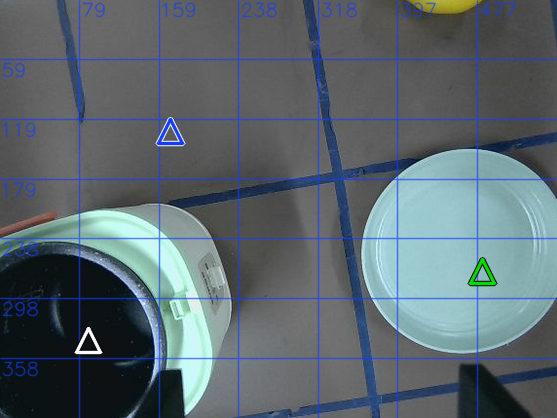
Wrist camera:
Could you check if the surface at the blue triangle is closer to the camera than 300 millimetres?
Nope.

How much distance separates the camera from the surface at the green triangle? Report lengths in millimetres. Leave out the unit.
451

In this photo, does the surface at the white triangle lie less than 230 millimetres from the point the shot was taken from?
Nope.

